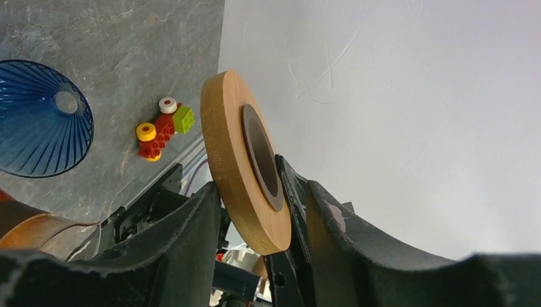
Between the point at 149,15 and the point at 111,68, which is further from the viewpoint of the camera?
the point at 149,15

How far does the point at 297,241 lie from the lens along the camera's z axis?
0.727 feet

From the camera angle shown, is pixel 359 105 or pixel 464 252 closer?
pixel 359 105

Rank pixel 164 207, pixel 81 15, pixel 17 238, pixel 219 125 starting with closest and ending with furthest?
pixel 219 125 < pixel 17 238 < pixel 81 15 < pixel 164 207

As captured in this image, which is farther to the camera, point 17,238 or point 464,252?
point 464,252

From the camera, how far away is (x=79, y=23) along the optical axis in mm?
326

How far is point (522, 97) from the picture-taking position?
25.48 inches

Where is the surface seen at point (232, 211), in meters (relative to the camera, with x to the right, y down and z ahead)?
(-0.016, 0.025, 0.142)

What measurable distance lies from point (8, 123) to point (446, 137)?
75.2cm

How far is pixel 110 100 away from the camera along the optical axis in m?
0.409

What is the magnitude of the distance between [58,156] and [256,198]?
0.221m

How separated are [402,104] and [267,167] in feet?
1.973

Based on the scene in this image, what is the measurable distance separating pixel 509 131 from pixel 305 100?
428 mm

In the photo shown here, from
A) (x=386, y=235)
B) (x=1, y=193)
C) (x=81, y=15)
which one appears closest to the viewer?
(x=386, y=235)

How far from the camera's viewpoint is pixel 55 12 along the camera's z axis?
0.296 metres

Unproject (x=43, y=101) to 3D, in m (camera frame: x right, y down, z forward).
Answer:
(-0.216, -0.049, 0.308)

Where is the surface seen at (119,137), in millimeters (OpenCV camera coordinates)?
(-206, -22, 449)

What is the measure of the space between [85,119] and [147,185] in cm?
31.8

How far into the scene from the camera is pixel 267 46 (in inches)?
28.34

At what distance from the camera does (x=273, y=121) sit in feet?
2.640

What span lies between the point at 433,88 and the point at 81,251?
0.682 meters

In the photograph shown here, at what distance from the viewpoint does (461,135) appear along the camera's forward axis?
2.341 feet

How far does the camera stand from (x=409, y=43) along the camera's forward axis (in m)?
0.651
